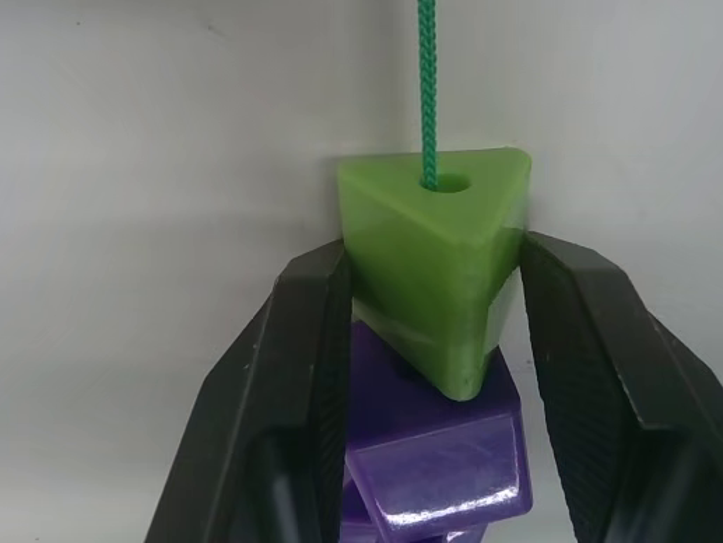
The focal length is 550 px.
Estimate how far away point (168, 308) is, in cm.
10.7
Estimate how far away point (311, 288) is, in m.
0.072
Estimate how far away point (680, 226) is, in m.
0.102
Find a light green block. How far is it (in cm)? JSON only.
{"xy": [432, 252], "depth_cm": 7.7}
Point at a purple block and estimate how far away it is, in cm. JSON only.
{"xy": [435, 462], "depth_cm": 9.5}
